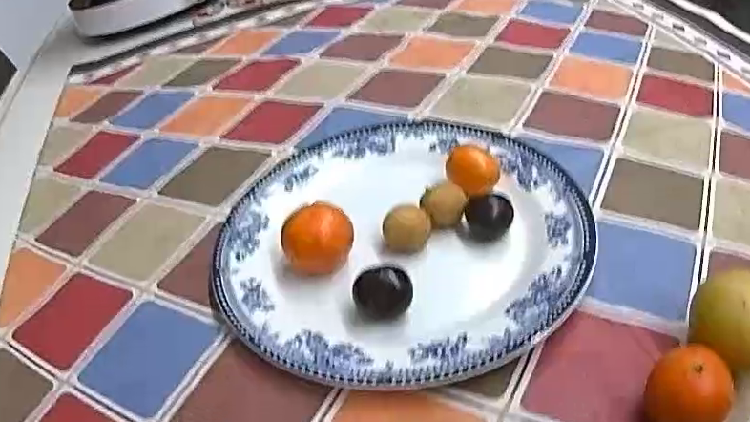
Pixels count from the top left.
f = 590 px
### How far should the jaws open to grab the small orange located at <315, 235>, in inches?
roughly 1.5 in

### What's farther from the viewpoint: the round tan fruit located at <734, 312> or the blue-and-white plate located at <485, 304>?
Looks like the blue-and-white plate.

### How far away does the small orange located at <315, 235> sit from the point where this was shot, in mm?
Its depth is about 308 mm.

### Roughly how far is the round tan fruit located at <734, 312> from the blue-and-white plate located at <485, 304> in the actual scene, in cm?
Around 12.5 cm, point to point.

